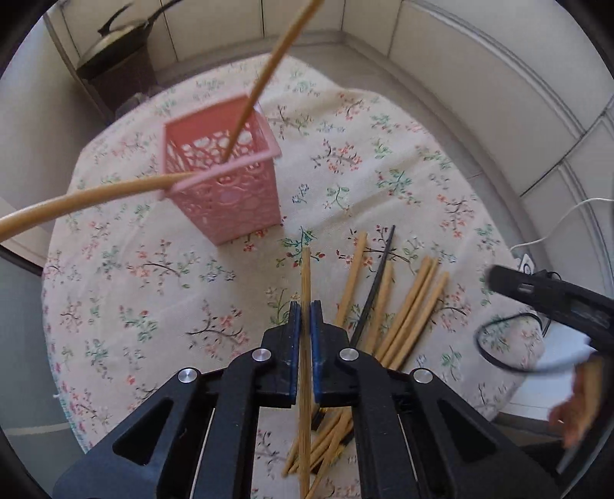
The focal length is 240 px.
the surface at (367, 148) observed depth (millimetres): 257
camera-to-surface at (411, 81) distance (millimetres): 686
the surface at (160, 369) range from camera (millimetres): 168
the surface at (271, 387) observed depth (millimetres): 68
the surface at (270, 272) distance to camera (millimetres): 205
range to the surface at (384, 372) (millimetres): 68
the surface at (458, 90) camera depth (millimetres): 508
